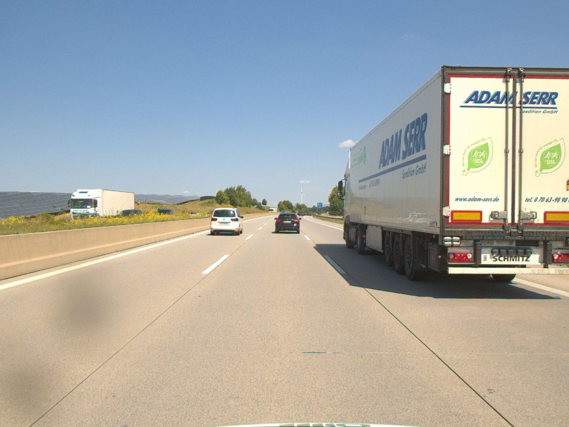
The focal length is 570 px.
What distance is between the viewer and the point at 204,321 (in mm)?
8017

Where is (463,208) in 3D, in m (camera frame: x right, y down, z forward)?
(2.86, -0.07, 9.14)

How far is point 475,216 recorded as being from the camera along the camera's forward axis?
9194mm

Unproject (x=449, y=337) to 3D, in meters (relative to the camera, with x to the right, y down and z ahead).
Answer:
(2.06, 1.48, 7.15)

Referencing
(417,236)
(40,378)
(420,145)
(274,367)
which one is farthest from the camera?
(417,236)

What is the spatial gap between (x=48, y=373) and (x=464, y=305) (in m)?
6.71

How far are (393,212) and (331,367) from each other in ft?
31.1

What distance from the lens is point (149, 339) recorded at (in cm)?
691

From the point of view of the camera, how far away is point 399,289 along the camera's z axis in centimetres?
1156

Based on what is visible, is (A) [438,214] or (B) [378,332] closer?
(B) [378,332]

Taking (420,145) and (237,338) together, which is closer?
(237,338)

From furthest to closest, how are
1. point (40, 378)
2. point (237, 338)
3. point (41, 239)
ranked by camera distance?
1. point (41, 239)
2. point (237, 338)
3. point (40, 378)

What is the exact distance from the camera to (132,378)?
5265mm

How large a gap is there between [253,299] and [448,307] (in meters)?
3.27

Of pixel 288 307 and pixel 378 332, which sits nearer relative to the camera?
pixel 378 332

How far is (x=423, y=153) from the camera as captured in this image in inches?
459

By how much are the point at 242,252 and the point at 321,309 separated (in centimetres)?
1221

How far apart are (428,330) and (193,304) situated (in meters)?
3.90

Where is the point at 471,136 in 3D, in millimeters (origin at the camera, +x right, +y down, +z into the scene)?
(3074, -1202, 9400)

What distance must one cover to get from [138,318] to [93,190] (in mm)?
58169

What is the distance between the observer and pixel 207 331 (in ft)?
24.4

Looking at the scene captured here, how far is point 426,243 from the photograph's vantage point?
1164cm

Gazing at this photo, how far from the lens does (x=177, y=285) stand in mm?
11762
